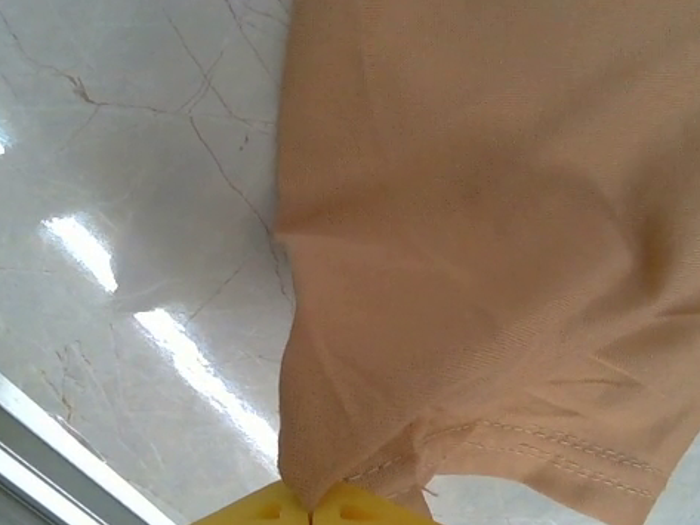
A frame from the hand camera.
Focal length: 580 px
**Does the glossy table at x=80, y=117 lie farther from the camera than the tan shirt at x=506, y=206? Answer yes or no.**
No.

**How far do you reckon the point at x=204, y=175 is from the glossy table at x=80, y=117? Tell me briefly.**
Close to 2.6 cm.

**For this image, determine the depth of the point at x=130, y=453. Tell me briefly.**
Around 13.4 cm.

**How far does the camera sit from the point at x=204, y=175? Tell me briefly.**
11.7 cm from the camera.

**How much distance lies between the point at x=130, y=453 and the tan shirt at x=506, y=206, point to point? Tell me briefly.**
Around 10.5 cm.

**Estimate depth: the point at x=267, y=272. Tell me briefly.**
It's roughly 12.6 cm from the lens.

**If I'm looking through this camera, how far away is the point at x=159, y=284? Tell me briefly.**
Close to 12.2 cm.

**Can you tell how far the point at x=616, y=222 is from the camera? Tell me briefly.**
13.5 cm.

